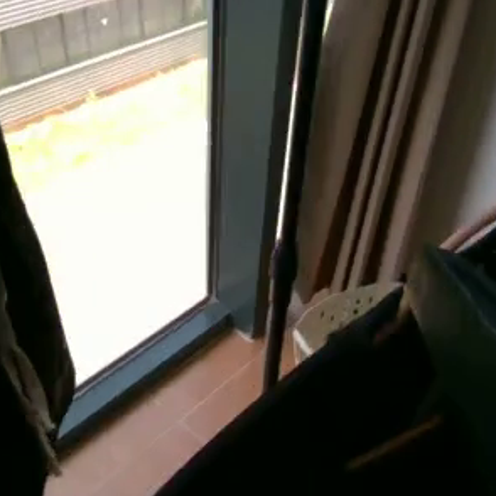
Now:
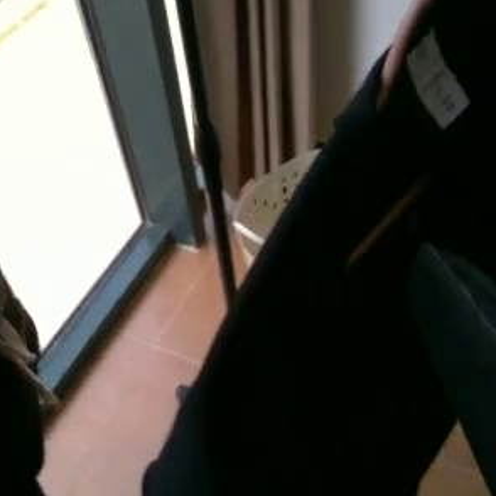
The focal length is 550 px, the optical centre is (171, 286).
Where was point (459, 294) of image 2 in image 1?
on the gripper
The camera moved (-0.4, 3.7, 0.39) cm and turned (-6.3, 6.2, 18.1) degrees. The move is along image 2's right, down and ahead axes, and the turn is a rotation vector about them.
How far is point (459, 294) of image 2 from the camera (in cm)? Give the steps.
In image 1: it moves with the camera, so can't triangulate
Depth by eye ≈ 13.0 cm
